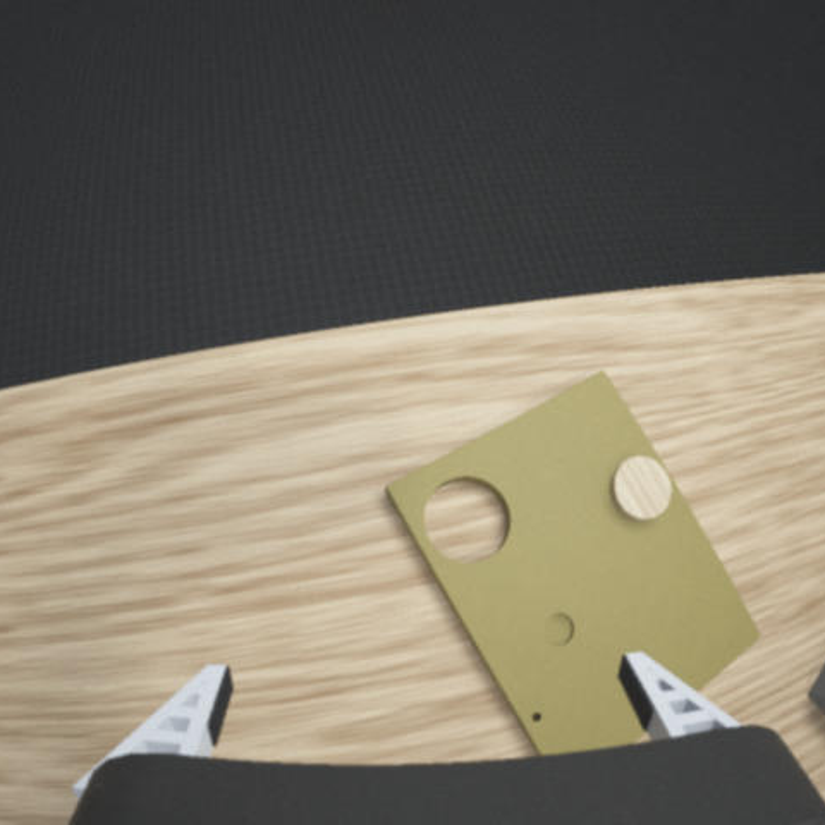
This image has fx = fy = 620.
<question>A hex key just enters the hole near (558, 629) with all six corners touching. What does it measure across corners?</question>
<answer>0.7 inches</answer>
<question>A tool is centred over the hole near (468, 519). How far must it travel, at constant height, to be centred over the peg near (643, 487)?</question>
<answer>4.1 inches</answer>
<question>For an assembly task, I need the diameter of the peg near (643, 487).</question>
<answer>1.5 inches</answer>
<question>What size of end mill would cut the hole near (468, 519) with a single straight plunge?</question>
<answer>1.9 inches</answer>
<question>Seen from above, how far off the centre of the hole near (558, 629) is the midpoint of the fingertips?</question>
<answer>3.7 inches</answer>
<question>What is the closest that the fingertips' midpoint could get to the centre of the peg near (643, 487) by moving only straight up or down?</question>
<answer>6.8 inches</answer>
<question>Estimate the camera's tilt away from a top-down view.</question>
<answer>21 degrees</answer>
